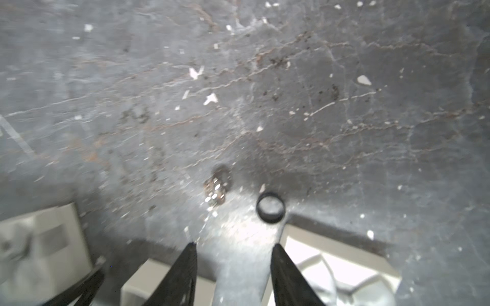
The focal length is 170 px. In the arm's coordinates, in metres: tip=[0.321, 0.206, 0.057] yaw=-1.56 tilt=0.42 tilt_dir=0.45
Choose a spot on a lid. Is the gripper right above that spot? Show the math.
Lid: at (331, 264)
Spot straight below the gripper: (248, 212)
Error right in the image ≈ 0.059 m
Error up in the image ≈ -0.022 m
Image right, in the arm's axes = (cos(yaw), sin(yaw)) = (cos(-1.56), sin(-1.56)) = (0.011, -1.000)
Image up, in the arm's axes = (-sin(yaw), cos(yaw)) = (1.000, 0.011)
Move = error right × image right + error up × image up = 0.059 × (0.011, -1.000) + (-0.022) × (1.000, 0.011) = (-0.021, -0.059) m
Goal = tip + move = (0.321, 0.206) + (-0.021, -0.059) = (0.300, 0.147) m
Distance to move = √((-0.021)² + (-0.059)²) = 0.063 m
Lined up (within 0.02 m)? 0.063 ≥ 0.02, so no
